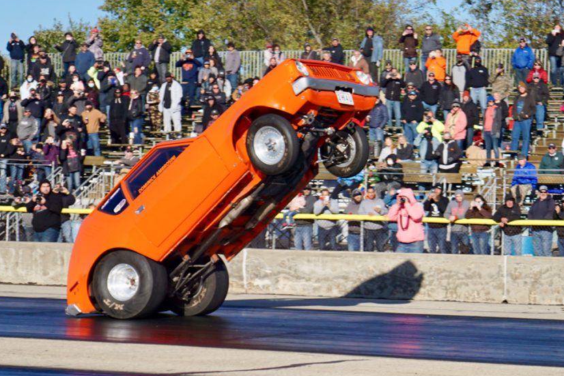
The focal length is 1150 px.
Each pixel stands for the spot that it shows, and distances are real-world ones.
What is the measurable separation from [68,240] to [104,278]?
7.92 metres

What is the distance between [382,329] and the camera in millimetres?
13530

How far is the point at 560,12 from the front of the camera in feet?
171

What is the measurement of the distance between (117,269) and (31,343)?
2385 millimetres

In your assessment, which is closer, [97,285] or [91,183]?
[97,285]

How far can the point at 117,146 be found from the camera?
2991cm

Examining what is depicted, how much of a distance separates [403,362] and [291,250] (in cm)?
889

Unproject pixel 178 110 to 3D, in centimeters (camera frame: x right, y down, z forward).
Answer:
(-269, -202, 3004)

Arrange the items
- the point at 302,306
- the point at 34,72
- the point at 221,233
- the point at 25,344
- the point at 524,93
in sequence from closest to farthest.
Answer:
the point at 25,344 < the point at 221,233 < the point at 302,306 < the point at 524,93 < the point at 34,72

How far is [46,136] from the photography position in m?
28.3

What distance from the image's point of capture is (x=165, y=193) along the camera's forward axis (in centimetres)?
1359

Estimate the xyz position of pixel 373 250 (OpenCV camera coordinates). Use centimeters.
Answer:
(155, 105, 1951)

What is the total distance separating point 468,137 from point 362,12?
31.0 meters

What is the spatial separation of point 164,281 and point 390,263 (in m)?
5.51

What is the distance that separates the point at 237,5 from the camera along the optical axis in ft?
209

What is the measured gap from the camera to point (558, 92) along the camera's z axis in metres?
29.1

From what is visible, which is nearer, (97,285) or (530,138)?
(97,285)

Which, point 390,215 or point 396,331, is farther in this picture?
point 390,215

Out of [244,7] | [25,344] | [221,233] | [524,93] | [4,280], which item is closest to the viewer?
[25,344]

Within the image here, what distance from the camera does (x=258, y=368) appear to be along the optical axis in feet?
33.7

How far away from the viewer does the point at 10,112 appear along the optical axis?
96.7 ft

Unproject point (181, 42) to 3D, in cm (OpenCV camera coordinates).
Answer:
(-617, -896, 7133)

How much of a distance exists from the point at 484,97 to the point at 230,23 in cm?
3806
